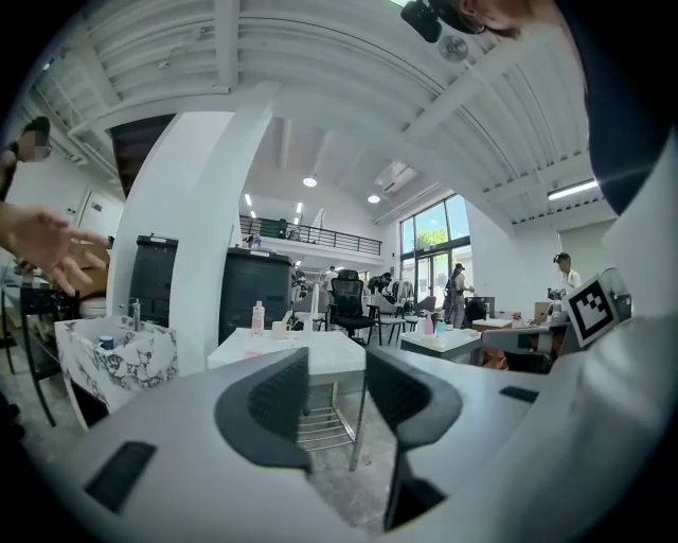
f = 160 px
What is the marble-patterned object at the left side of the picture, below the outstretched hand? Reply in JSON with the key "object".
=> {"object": "sink"}
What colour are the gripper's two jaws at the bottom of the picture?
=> The gripper's jaws are black.
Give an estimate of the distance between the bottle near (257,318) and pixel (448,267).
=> Just about 563.7 centimetres.
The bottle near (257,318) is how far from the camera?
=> The bottle near (257,318) sits about 83.8 centimetres away.
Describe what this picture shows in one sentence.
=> A fisheye view from a gripper shows a bright, high-ceilinged workshop with white tables, office chairs, a sink and several people at work.
